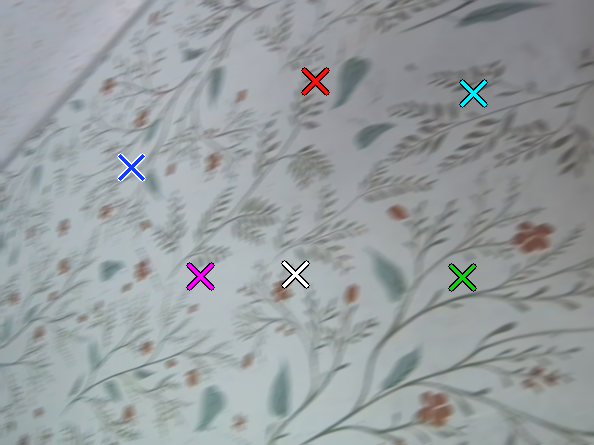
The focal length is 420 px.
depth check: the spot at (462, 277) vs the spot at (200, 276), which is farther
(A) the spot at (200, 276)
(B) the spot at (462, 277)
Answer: (A)
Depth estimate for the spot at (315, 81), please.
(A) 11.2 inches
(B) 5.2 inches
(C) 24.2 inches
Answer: (A)
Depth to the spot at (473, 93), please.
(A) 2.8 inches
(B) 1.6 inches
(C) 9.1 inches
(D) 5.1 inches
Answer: (C)
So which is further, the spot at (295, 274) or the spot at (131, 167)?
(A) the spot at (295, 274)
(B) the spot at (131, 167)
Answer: (B)
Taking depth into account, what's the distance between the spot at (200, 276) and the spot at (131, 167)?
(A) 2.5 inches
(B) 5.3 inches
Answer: (B)
